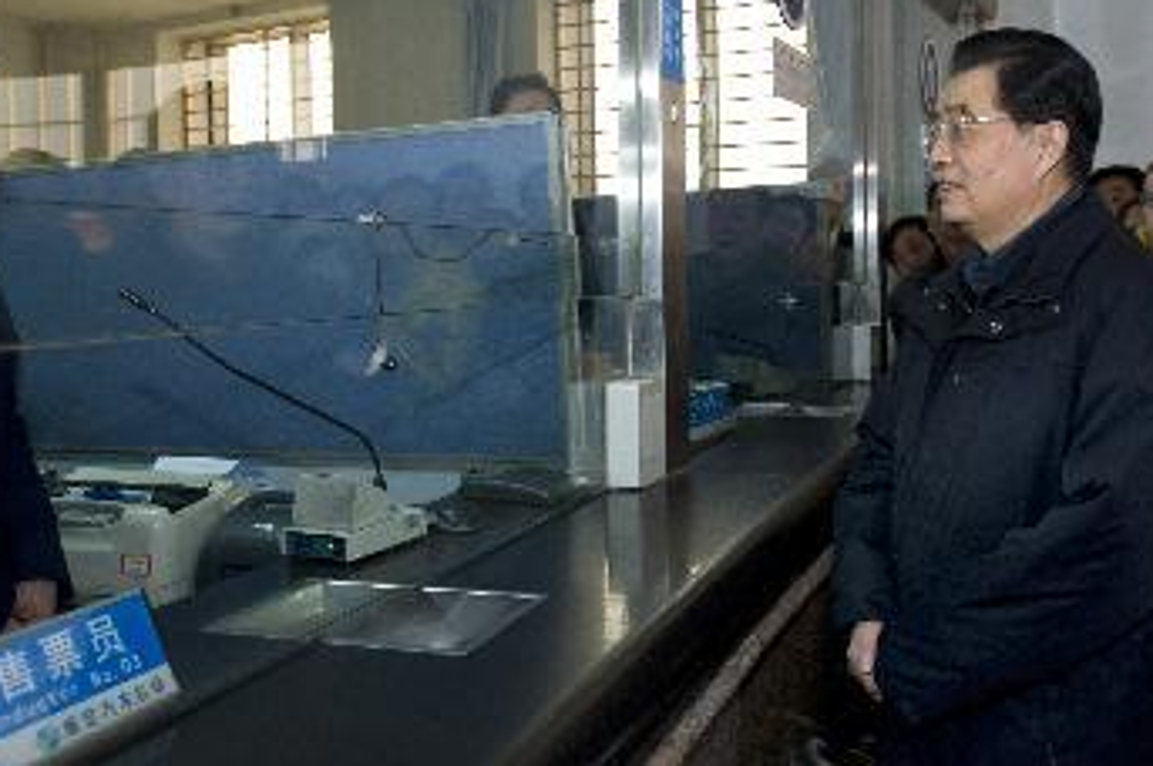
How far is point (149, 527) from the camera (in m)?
1.337
